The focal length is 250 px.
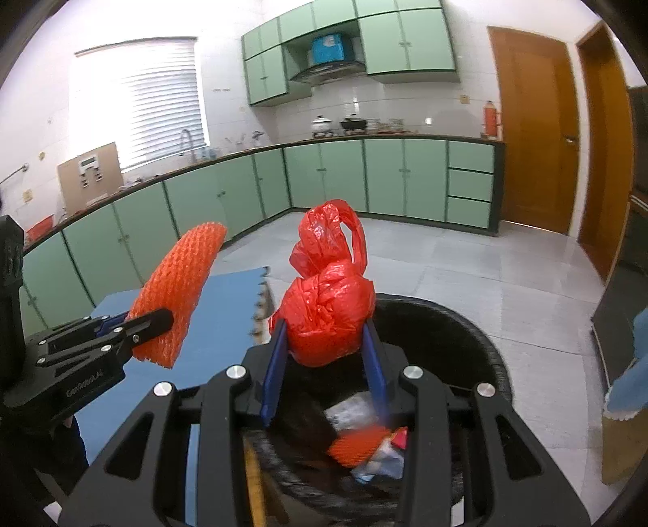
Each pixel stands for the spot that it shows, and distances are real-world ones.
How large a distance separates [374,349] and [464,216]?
6.619ft

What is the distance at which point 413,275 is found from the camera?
4.473 feet

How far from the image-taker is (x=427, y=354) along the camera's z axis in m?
0.377

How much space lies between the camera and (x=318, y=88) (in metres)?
2.313

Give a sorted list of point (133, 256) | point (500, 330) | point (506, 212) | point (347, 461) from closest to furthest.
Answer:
point (347, 461), point (500, 330), point (133, 256), point (506, 212)

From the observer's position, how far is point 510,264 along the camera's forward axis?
4.276 feet

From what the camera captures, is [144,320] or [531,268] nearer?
[144,320]

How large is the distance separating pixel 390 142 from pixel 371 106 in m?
0.731

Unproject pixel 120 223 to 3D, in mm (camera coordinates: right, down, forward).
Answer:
(-1386, -282, 1238)

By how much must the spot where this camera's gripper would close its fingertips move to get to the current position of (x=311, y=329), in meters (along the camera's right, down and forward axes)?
(-0.008, -0.007, -0.018)

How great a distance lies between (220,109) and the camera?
2131mm

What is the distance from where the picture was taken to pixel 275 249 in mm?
1899

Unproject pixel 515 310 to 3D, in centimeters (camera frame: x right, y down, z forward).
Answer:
(94.4, 22.5, 96.2)

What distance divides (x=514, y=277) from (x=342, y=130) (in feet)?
7.007

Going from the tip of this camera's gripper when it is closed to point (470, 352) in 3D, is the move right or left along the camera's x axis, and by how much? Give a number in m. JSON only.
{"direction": "right", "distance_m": 0.210}

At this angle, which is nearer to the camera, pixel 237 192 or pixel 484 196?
pixel 484 196

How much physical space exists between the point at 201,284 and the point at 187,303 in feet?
0.069

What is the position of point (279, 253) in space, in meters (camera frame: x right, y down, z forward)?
(-0.345, -0.091, 1.827)

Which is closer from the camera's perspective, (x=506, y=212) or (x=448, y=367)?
(x=448, y=367)

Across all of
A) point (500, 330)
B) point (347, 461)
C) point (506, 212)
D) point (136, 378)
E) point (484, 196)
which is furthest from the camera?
point (506, 212)

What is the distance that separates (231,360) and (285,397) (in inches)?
3.88

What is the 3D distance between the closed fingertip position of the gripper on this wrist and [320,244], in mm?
49

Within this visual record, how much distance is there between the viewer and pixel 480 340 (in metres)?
0.293

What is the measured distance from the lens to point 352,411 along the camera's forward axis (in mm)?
425

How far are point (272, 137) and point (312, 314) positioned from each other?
10.602ft

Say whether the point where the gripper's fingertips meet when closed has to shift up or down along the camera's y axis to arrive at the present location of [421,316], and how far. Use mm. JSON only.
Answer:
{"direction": "down", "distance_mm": 45}

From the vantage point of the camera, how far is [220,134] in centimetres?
222.7
